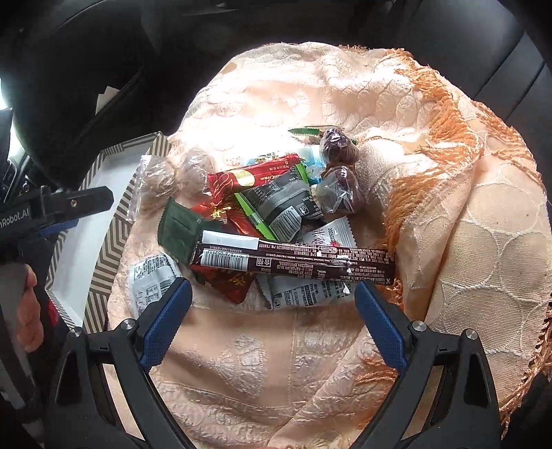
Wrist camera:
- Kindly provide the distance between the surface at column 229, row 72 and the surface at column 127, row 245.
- 43.3 centimeters
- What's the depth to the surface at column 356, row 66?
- 32.7 centimeters
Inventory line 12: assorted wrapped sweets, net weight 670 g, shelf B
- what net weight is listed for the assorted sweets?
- 670 g
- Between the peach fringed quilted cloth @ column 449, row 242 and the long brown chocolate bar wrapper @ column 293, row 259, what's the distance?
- 9.4 centimeters
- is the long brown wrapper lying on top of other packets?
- Yes, it lies across several other packets.
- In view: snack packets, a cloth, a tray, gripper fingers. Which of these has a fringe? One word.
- Cloth
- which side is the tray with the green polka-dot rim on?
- The tray is on the left, but its rim is striped, not green polka-dot.
